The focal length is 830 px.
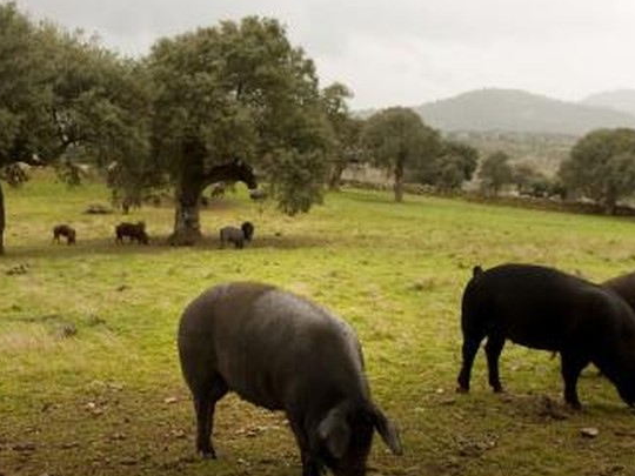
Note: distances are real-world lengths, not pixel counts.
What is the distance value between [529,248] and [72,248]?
926 inches

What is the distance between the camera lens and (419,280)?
1136 inches

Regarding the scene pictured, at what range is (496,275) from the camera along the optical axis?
1392cm

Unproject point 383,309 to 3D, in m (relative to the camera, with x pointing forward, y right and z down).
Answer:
(22.90, 1.74, 1.91)

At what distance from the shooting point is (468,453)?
1123cm

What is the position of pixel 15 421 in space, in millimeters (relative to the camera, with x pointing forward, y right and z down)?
(12137, -4471, 2717)

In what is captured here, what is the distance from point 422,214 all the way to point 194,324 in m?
59.3

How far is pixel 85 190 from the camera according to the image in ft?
226

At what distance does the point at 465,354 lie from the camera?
1439 cm

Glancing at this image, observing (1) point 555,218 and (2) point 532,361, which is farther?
(1) point 555,218

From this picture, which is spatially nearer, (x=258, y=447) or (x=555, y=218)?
(x=258, y=447)

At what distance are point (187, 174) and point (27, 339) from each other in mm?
26874

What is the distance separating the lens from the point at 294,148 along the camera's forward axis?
42984 millimetres

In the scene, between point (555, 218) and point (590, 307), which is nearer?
point (590, 307)

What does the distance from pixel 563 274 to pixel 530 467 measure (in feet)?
13.7

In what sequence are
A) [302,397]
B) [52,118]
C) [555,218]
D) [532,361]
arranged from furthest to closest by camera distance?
[555,218] → [52,118] → [532,361] → [302,397]

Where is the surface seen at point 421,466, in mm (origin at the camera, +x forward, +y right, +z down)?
(10594, 1244, 2779)

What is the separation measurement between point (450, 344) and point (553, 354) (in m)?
2.66

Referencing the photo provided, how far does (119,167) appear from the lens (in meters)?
41.2

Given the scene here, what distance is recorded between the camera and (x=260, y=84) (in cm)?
4298

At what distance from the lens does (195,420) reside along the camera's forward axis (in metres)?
12.2

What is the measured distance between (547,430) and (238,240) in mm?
29516

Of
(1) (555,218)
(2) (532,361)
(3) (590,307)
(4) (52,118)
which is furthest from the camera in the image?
(1) (555,218)
